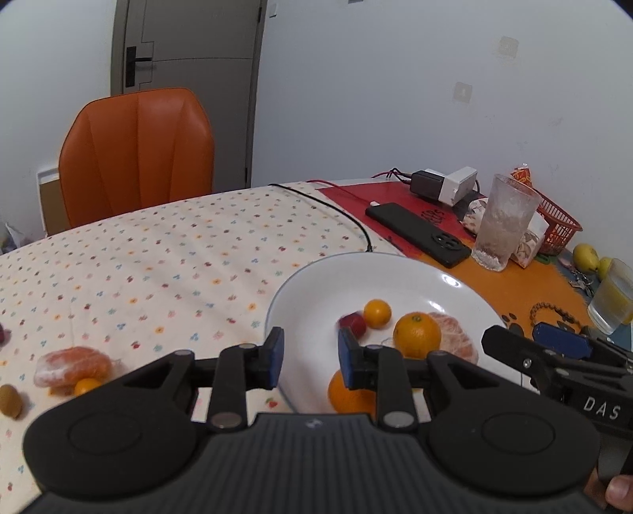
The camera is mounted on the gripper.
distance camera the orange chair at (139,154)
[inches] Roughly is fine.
29in
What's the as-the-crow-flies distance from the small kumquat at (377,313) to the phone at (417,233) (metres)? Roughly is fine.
0.21m
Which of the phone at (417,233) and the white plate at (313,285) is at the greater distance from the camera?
the phone
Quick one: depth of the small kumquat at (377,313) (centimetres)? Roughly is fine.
24cm
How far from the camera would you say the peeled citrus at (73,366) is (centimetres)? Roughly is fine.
14cm
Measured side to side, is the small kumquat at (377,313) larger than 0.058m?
no
